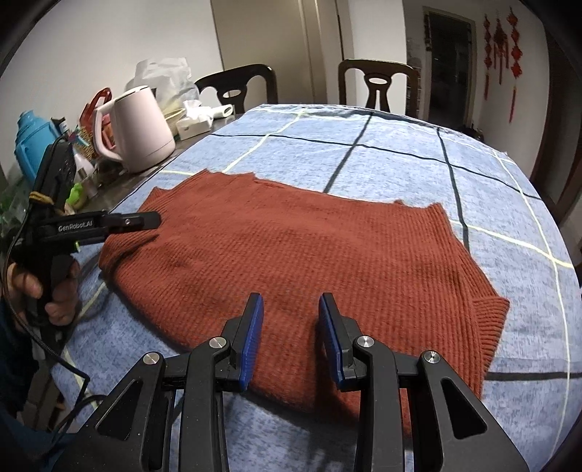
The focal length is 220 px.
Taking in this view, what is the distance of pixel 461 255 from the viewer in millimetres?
156

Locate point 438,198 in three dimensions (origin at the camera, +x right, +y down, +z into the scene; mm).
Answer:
(180, -56, 223)

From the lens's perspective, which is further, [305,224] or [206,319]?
[305,224]

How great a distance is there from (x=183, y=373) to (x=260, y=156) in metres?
0.335

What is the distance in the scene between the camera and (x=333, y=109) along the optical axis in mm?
459

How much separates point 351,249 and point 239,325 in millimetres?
111

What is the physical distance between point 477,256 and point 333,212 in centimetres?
15.4

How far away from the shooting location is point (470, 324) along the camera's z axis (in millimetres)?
103

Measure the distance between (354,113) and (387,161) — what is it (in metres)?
0.244

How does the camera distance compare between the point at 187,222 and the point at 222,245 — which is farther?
the point at 187,222

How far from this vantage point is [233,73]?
27.81 inches

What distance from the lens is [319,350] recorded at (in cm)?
11.6

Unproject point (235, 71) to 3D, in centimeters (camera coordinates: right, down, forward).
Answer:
(-21.8, -71.0, 69.7)

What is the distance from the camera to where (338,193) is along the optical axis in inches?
9.69

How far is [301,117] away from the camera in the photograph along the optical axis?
0.467m

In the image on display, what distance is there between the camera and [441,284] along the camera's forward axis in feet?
0.448

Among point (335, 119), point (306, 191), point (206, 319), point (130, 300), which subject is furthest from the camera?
point (335, 119)

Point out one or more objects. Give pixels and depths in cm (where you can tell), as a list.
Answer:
- pink electric kettle (140, 133): 38.2 cm
- blue flask (31, 140)
- tissue box (196, 122): 53.6 cm
- blue checked tablecloth (364, 163): 28.9 cm
- rust-red knitted sweater (291, 251): 17.5 cm
